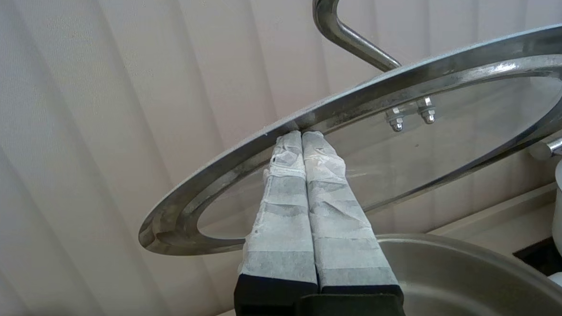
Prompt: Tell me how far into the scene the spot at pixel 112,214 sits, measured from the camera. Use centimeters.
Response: Estimated at 37.5 cm.

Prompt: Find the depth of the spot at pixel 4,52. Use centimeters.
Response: Somewhere near 29.3 cm.

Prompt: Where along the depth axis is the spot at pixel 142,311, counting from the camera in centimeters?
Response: I'd estimate 42.8 cm.

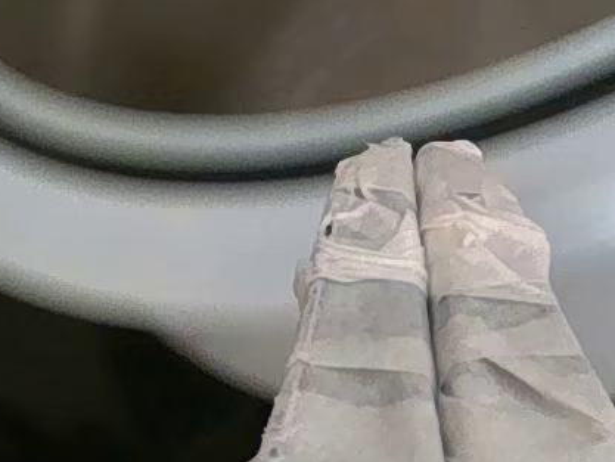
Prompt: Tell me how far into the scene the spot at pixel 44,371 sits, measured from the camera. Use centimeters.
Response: Estimated at 31.6 cm.

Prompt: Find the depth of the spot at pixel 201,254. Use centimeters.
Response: Somewhere near 17.4 cm.

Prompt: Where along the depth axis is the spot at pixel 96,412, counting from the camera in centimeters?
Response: I'd estimate 30.0 cm.

